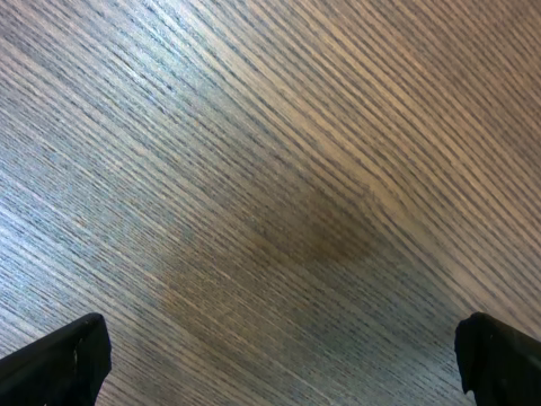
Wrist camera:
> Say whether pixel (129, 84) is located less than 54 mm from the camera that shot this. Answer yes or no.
No
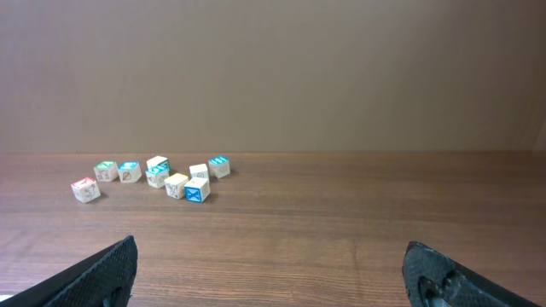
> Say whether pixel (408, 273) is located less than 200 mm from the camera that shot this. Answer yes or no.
Yes
